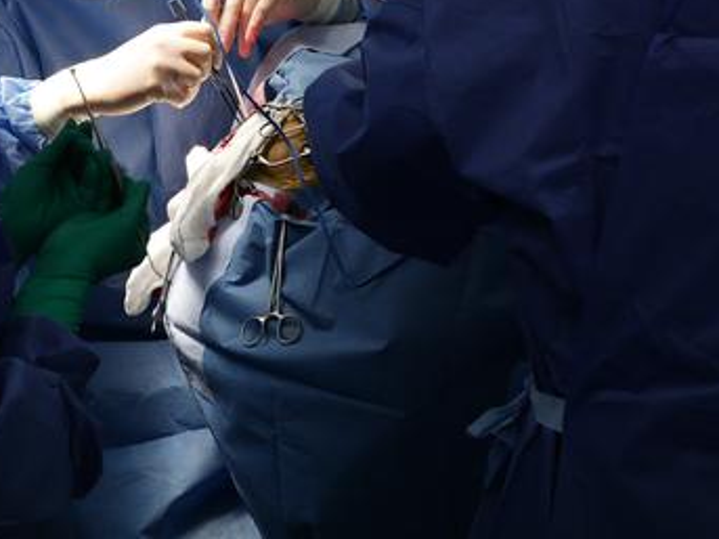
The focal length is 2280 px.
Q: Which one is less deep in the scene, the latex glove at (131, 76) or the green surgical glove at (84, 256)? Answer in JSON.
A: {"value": "green surgical glove"}
